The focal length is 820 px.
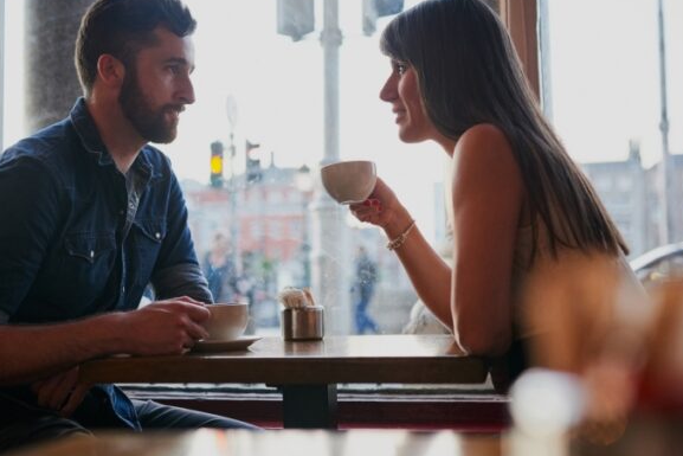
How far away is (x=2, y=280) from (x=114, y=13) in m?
0.79

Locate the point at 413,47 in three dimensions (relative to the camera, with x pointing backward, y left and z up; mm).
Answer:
(-1701, -149, 372)

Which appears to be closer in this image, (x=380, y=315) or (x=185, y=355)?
(x=185, y=355)

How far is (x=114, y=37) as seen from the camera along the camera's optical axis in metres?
1.97

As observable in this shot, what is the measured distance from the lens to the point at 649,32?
9.56 feet

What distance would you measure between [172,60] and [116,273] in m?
0.55

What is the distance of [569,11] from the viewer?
2.94 meters

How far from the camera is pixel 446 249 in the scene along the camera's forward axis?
2.90 meters

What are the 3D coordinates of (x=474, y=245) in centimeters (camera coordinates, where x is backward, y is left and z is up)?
(-140, -23, -3)

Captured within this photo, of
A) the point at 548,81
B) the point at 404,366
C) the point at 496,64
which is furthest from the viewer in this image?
the point at 548,81

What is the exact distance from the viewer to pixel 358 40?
3.19m

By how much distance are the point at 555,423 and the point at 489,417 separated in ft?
7.29

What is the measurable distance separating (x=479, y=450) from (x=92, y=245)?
4.01 feet

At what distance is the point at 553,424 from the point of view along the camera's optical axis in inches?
24.8

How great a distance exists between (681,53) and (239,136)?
5.42 feet

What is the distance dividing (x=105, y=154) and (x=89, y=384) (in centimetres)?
56

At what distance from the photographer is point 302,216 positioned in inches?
127

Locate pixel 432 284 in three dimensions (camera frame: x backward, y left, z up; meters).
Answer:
(-1.73, -0.19, -0.12)

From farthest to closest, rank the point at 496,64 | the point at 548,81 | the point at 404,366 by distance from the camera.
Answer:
the point at 548,81 → the point at 496,64 → the point at 404,366

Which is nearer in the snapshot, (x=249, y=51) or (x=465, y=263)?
(x=465, y=263)

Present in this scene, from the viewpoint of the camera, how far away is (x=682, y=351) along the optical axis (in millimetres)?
542

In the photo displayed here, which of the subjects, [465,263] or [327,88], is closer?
[465,263]

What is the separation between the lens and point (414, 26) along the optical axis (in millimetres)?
1699
